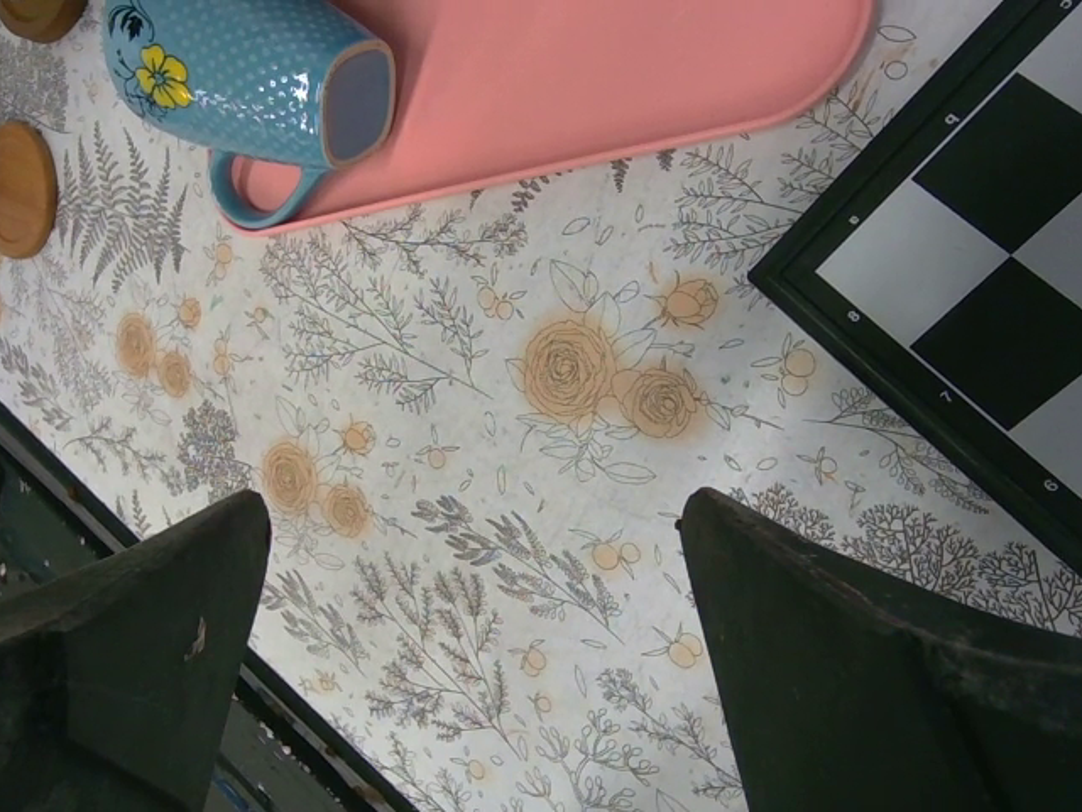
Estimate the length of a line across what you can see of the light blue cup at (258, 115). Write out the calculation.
Real size ≈ 10.6 cm
Endpoints: (139, 115), (391, 115)
Apparent size = 391 - 139 = 252 px
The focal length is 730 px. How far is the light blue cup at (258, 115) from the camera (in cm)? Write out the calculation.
Depth = focal length * real size / apparent size = 730 * 10.6 / 252 = 30.7 cm
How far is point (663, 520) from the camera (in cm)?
28.5
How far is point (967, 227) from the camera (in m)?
0.21
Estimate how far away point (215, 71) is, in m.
0.29
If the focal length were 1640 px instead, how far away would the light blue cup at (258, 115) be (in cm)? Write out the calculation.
Depth = focal length * real size / apparent size = 1640 * 10.6 / 252 = 69.0 cm
